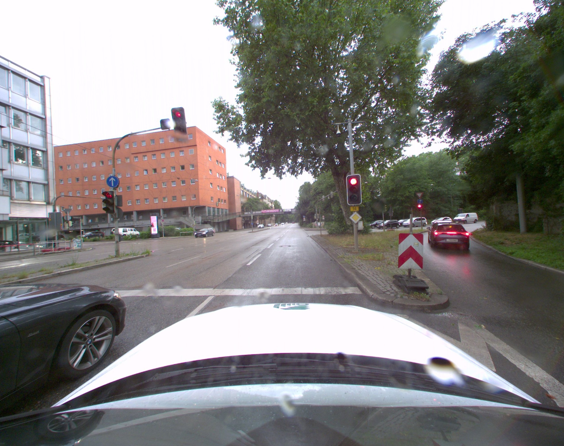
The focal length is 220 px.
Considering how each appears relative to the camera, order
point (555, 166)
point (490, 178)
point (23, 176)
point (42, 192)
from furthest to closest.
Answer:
point (42, 192) > point (23, 176) > point (490, 178) > point (555, 166)

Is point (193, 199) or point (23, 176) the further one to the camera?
point (193, 199)

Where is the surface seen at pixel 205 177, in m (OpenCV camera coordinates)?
(-21.13, -12.37, 60.33)

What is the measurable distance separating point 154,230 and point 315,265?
141 feet

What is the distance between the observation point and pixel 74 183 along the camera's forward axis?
6438 centimetres

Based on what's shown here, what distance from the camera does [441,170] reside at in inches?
2134

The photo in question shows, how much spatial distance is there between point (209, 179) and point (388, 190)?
4976 cm

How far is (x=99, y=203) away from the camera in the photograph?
206 ft

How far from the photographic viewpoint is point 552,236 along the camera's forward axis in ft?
38.8

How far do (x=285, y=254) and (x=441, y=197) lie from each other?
3012 inches

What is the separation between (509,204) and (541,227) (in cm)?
320

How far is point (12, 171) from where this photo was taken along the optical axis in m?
21.6

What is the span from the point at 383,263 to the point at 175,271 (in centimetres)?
694

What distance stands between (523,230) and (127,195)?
75825mm

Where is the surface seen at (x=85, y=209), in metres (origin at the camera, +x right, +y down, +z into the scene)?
(-56.27, -3.85, 63.79)

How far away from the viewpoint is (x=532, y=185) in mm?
16410

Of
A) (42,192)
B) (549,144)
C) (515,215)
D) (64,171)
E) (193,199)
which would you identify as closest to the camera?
(549,144)

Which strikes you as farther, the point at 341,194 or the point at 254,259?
the point at 341,194

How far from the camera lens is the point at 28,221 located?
74.0 feet

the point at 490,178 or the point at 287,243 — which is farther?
the point at 490,178

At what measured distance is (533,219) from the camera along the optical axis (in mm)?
16040

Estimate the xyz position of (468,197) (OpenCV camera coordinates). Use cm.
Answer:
(1815, -242, 2056)

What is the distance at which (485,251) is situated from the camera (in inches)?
414
